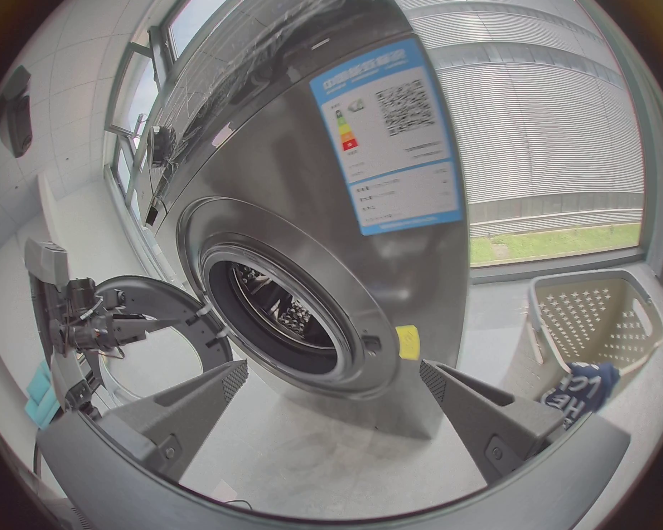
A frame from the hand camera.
**Question:** Which one is deeper in the image, pixel (411, 183) or pixel (353, 215)?
**Answer:** Pixel (353, 215)

**Question:** What's the depth to pixel (175, 246) (cm)? A rough figure will do. Spell it out.
**Answer:** Thirty centimetres

**Question:** Guess how far pixel (382, 108) is from the lens. In cm, please. A rough figure will do. Spell it out.
**Answer:** Eight centimetres

**Question:** How far is pixel (311, 387) from me, looking through this camera (cm)? A rough figure will do. Spell it out.
**Answer:** Thirty-nine centimetres

**Question:** Compute the depth of pixel (495, 282) in camera coordinates. In cm, please. A rough figure will do. Spell it out.
**Answer:** Seventy-three centimetres

**Question:** What is the depth value of pixel (285, 314) (cm)? A rough figure will do. Spell it out.
**Answer:** Fifty-one centimetres

**Question:** Pixel (411, 183) and pixel (175, 246): distance (cm)? A rough figure will do. Spell it out.
**Answer:** Forty-one centimetres

